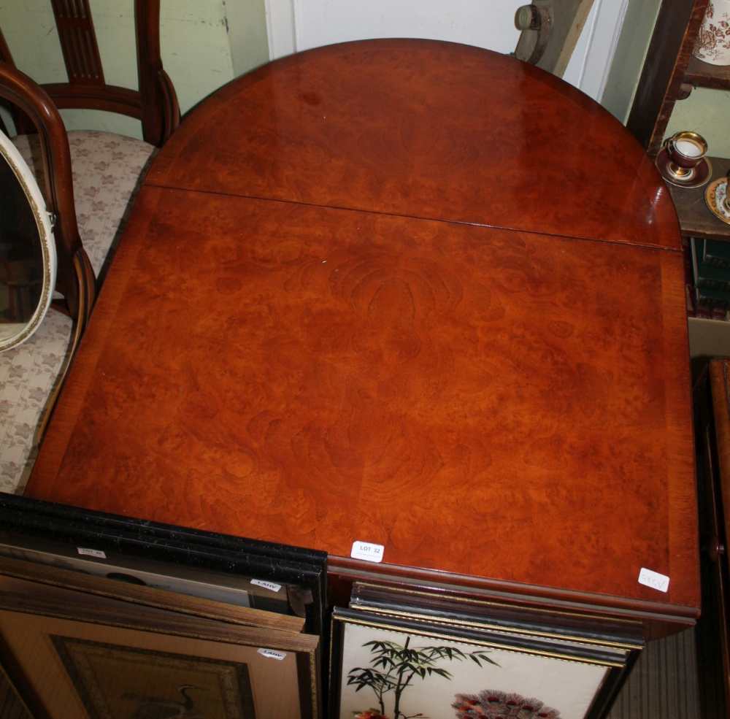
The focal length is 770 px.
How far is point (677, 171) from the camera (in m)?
1.711
